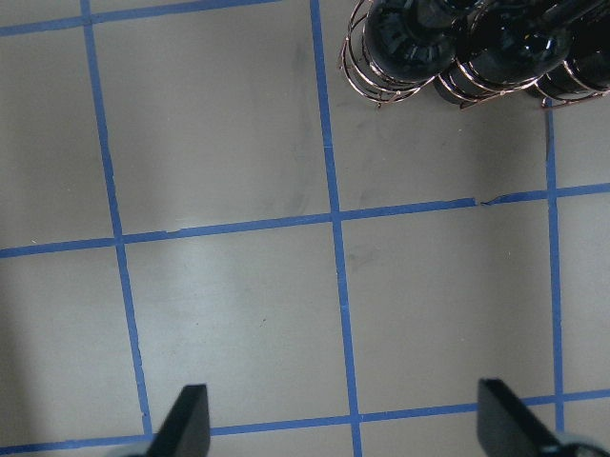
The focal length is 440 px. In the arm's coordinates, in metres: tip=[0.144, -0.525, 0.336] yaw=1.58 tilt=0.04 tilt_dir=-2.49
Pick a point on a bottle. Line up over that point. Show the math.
Bottle: at (519, 38)
Spot straight below the gripper: (326, 262)
Offset right in the image ≈ 0.134 m
Offset up in the image ≈ 0.178 m
Image right, in the arm's axes = (cos(yaw), sin(yaw)) = (cos(1.58), sin(1.58)) = (-0.009, 1.000)
Image up, in the arm's axes = (-sin(yaw), cos(yaw)) = (-1.000, -0.009)
Move = offset right × image right + offset up × image up = 0.134 × (-0.009, 1.000) + 0.178 × (-1.000, -0.009) = (-0.179, 0.132) m
New position = tip + move = (0.144, -0.525) + (-0.179, 0.132) = (-0.035, -0.393) m
Distance to move = √((-0.179)² + 0.132²) = 0.222 m
Lined up already (within 0.02 m)? 0.222 ≥ 0.02, so no
